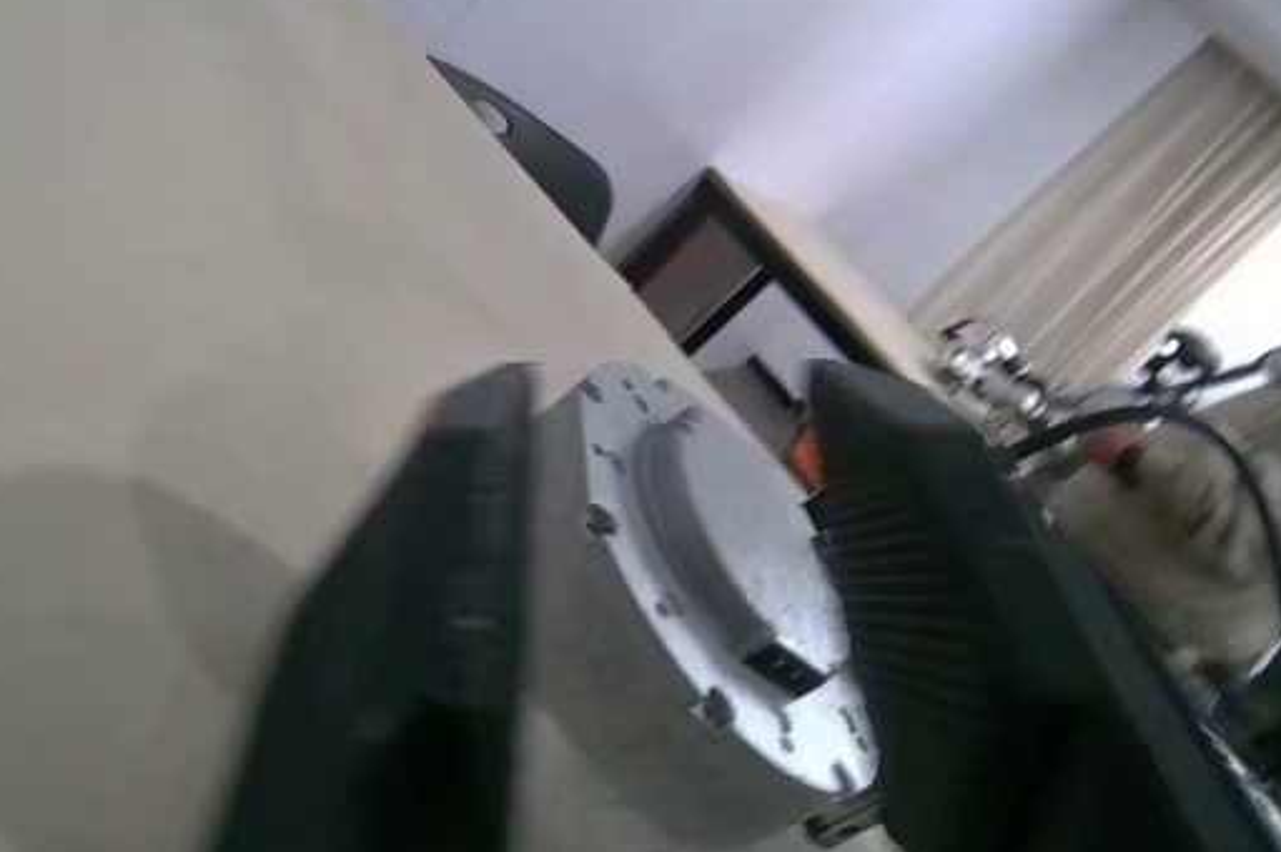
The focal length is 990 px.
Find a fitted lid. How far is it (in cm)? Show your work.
Location: (725, 542)
Edge pixels: (601, 366), (745, 838)
Apparent span = √((745 - 601)² + (838 - 366)²) = 493 px
Actual span ≈ 9.4 cm
Depth = focal length × actual span / apparent span = 990 × 9.4 / 493 = 18.9 cm
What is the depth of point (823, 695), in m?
0.19
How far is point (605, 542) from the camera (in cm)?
17.3
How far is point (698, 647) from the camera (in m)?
0.17
